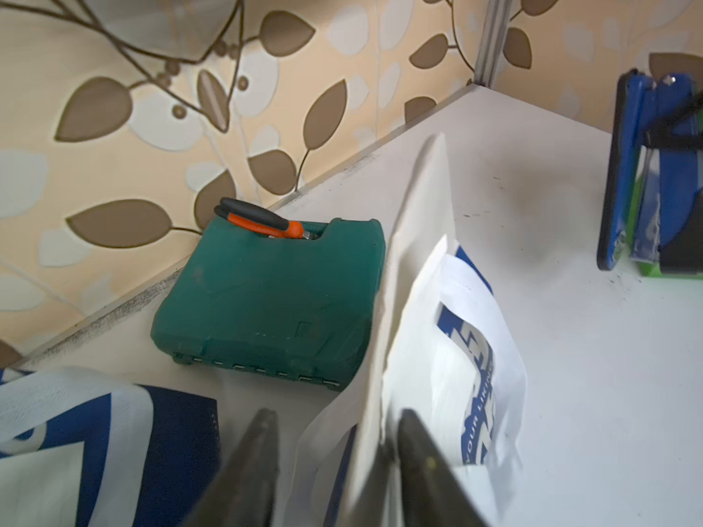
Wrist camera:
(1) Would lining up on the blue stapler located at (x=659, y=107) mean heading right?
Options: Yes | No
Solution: Yes
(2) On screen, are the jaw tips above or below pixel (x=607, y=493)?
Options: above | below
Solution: above
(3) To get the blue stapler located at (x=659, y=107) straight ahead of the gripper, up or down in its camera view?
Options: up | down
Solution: up
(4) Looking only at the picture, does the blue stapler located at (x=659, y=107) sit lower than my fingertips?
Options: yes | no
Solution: no
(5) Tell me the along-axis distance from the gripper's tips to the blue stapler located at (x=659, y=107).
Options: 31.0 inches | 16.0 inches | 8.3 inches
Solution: 8.3 inches
